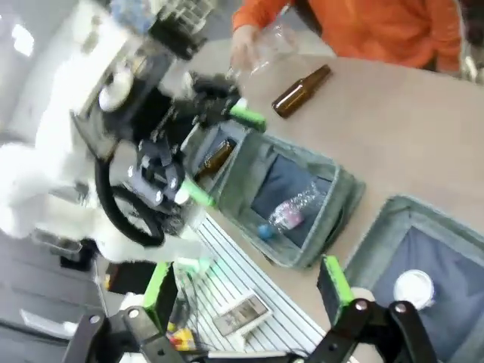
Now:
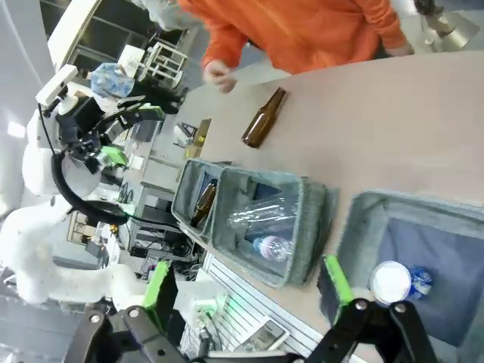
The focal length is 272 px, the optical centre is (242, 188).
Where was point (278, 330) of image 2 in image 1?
[261, 307]
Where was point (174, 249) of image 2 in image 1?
hidden
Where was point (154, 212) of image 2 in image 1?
hidden
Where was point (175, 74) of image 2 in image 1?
[198, 21]
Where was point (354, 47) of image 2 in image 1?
[407, 51]
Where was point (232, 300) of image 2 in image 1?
[216, 265]
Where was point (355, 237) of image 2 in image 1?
[375, 236]
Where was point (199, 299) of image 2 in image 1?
[181, 257]
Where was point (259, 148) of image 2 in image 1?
[286, 119]
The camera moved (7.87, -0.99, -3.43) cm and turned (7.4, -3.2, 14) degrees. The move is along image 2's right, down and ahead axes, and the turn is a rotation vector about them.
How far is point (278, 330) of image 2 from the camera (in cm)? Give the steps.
In image 1: (261, 307)
Lens distortion: too large to triangulate
Depth by eye ≈ 69.5 cm
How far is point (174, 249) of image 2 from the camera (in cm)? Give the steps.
In image 1: hidden, so can't triangulate
Depth by eye ≈ 253.4 cm
